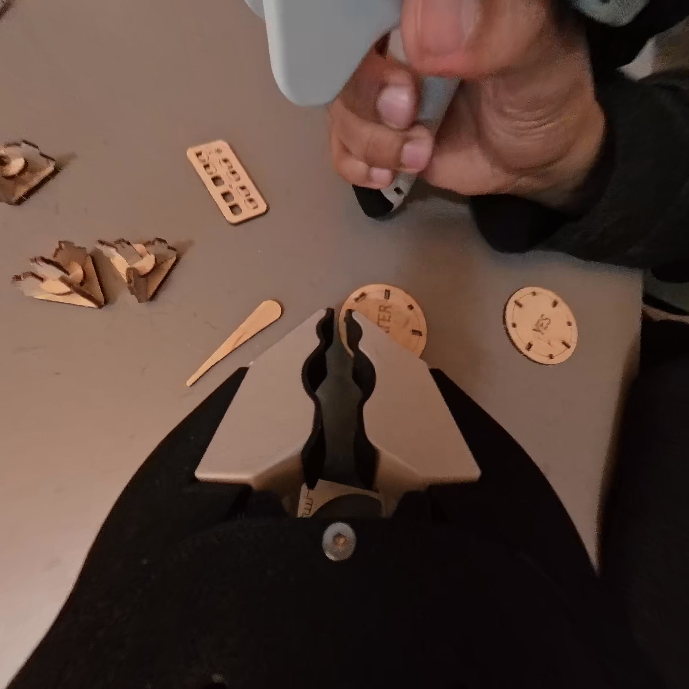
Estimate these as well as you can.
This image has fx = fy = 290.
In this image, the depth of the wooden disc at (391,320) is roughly 0.169 meters.
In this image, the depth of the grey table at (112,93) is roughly 0.170 meters.
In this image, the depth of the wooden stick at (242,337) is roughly 0.149 meters.
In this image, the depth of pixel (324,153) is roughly 0.191 meters.
